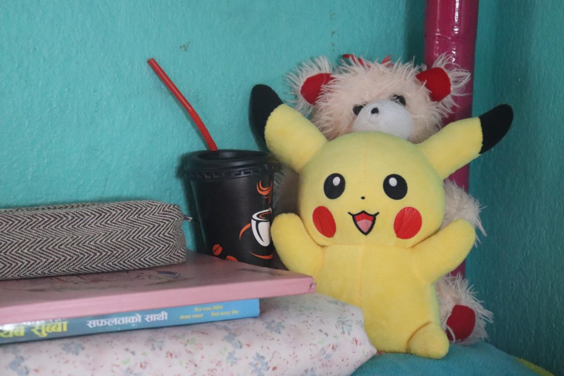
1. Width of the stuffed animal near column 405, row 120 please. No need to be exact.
Close to 23 cm.
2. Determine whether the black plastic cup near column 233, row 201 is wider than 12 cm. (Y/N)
N
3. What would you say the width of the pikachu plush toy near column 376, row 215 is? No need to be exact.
Something like 24 cm.
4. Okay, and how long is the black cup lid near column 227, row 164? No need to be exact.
About 9 cm.
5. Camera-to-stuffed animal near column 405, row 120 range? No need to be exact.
Close to 86 cm.
